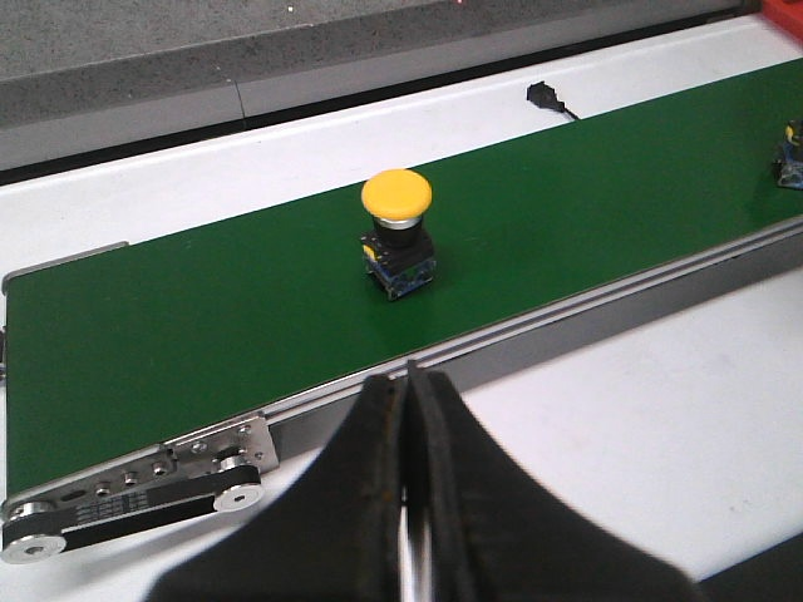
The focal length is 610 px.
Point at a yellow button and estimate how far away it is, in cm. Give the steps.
Pixel: (397, 195)
Endpoints: (361, 195), (430, 195)
Span in the image = 430 - 361 = 69 px
Real span ≈ 3.6 cm
Distance from the camera = focal length * real span / span in the image = 610 * 3.6 / 69 = 31.8 cm
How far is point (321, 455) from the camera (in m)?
0.086
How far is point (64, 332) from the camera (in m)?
0.365
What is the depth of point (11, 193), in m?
0.538
